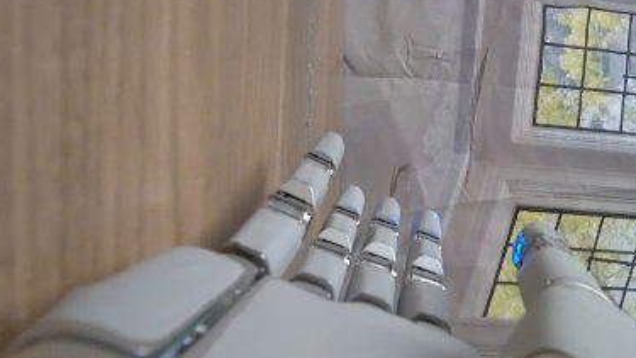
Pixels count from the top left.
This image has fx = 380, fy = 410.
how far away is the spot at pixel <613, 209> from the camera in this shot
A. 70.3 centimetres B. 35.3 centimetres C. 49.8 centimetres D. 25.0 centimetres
C
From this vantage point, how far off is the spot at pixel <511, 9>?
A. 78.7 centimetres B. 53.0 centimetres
B
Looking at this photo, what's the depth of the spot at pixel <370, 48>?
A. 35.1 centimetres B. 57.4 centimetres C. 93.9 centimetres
B
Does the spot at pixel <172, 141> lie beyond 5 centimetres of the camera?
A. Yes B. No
A
